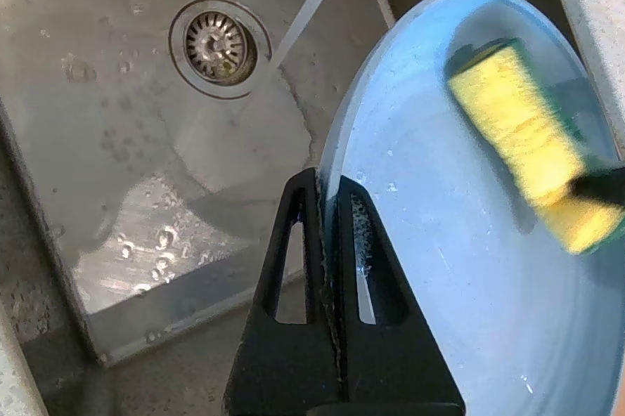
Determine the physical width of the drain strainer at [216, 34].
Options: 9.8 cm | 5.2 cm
9.8 cm
